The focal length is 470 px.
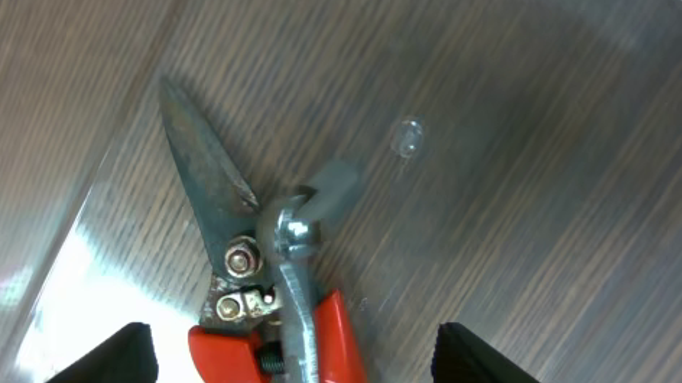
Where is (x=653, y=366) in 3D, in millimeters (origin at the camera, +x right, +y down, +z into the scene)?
(101, 57, 162)

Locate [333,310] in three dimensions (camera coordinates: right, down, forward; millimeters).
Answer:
(-3, 36, 144)

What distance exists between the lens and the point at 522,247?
155mm

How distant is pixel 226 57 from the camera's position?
5.62 inches

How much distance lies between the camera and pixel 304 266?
0.139 metres

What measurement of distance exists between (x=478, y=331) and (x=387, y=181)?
5.8 centimetres

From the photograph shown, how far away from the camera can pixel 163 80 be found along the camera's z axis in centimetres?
14.3

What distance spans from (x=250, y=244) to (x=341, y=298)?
33mm

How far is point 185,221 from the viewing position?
0.151 metres

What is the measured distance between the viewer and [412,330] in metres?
0.159

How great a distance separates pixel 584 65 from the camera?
5.73 inches

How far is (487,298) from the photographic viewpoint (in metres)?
0.157

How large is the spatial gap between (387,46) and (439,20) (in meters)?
0.017

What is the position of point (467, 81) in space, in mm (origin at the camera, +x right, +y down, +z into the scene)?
(38, -33, 145)

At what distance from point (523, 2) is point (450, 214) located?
2.64 inches

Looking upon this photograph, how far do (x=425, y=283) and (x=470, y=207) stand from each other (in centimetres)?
2.9

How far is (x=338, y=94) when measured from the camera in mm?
145

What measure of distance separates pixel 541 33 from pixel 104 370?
5.59 inches
